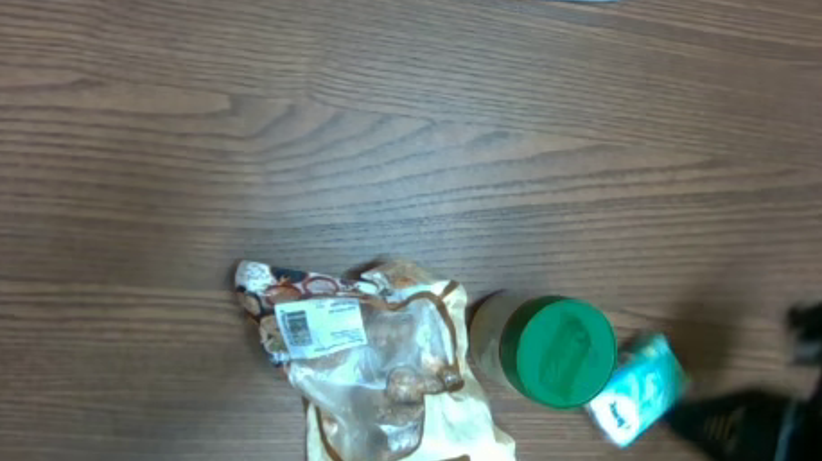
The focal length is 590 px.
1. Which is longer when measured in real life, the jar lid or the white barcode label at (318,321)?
jar lid
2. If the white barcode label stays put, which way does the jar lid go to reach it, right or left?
left
